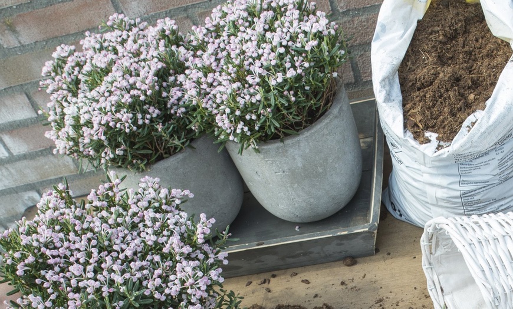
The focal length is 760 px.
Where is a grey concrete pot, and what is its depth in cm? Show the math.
Position in the image: (306, 167)
Edges: (255, 197), (357, 138)
Size in pixels = sqrt((357 - 255)**2 + (197 - 138)**2) = 118 px
True size ~ 17.3 cm
Depth = focal length * true size / size in pixels = 760 * 17.3 / 118 = 111.4 cm
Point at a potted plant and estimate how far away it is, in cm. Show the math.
Position in the image: (137, 113)
Edges: (72, 46), (234, 216)
Size in pixels = sqrt((234 - 72)**2 + (216 - 46)**2) = 235 px
True size ~ 34.6 cm
Depth = focal length * true size / size in pixels = 760 * 34.6 / 235 = 111.9 cm
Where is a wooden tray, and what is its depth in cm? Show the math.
Position in the image: (320, 235)
Edges: (224, 276), (382, 166)
Size in pixels = sqrt((382 - 224)**2 + (276 - 166)**2) = 193 px
True size ~ 29.7 cm
Depth = focal length * true size / size in pixels = 760 * 29.7 / 193 = 117.0 cm
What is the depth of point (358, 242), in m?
1.13
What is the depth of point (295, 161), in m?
1.09
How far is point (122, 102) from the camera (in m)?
1.06
